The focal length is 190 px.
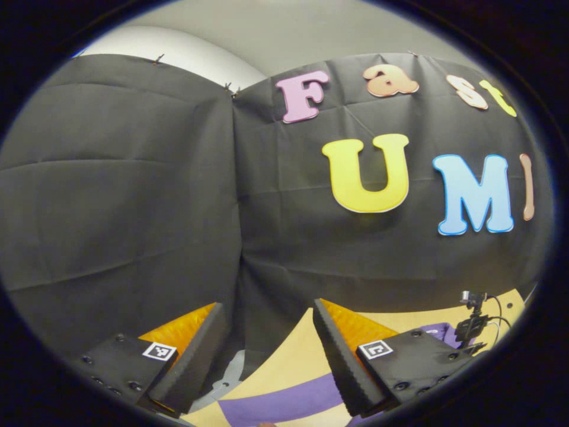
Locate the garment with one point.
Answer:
(282,403)

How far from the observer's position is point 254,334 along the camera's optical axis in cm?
106.6

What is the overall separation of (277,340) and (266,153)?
1329mm

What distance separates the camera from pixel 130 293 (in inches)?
18.24

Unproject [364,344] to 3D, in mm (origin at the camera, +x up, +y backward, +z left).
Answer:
(-80, -73, -47)

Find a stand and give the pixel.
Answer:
(475, 324)

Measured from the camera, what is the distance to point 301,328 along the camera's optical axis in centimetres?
61.3

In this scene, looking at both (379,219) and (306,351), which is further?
(379,219)

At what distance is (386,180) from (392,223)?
194 millimetres

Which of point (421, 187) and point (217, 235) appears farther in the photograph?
point (217, 235)

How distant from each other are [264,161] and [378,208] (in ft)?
2.140

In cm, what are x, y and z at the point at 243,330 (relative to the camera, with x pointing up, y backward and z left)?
(-92.9, -107.4, 26.7)

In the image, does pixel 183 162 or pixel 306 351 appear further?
pixel 183 162

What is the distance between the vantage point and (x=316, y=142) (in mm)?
852

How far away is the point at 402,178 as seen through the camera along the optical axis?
62.8 cm

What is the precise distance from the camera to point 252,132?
1.051m

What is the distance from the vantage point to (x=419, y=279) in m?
0.585

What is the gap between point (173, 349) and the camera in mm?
62

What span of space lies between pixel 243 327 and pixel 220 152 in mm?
1315
